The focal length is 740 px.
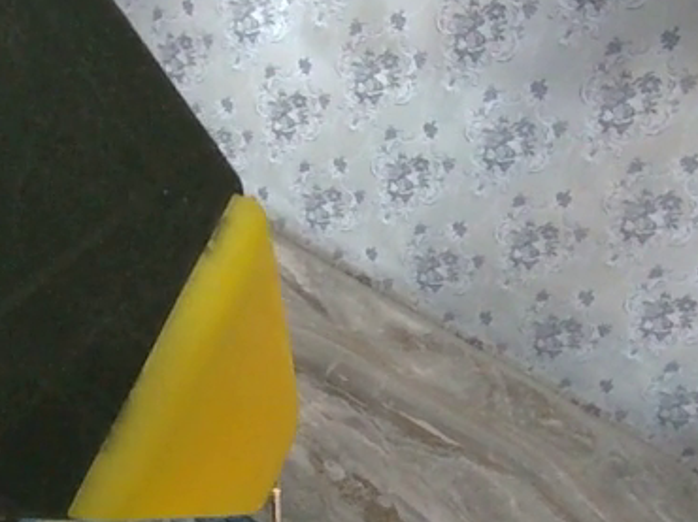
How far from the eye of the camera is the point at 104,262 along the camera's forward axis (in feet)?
0.210

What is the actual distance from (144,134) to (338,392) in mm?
498

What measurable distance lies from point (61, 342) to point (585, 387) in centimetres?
65.0

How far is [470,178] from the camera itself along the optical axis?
616 millimetres

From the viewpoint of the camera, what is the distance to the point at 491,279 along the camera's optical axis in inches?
25.48

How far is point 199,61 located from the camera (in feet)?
2.164

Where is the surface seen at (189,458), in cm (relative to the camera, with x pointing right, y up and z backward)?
(-1.6, -2.0, -7.1)

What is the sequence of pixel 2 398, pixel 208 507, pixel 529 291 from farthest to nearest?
pixel 529 291 > pixel 208 507 > pixel 2 398

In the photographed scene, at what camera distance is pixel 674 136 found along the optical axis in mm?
550

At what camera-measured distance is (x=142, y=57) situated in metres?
0.069

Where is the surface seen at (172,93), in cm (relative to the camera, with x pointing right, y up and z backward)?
(-1.7, 1.6, -7.1)

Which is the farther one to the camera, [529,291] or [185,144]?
[529,291]

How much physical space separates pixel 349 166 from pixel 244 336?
58.1cm

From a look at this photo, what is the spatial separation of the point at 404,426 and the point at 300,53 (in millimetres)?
314

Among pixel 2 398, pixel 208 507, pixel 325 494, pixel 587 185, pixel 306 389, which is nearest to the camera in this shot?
pixel 2 398

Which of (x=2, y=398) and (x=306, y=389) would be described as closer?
(x=2, y=398)

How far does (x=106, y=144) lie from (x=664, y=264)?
1.922 ft

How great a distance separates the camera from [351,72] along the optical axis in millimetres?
614

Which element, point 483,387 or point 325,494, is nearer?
point 325,494

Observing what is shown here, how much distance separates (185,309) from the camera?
0.069 metres

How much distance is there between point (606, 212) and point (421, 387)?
194 mm

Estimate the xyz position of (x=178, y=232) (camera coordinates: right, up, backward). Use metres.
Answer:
(-0.016, 0.003, -0.069)

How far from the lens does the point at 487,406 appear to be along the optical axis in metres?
0.602
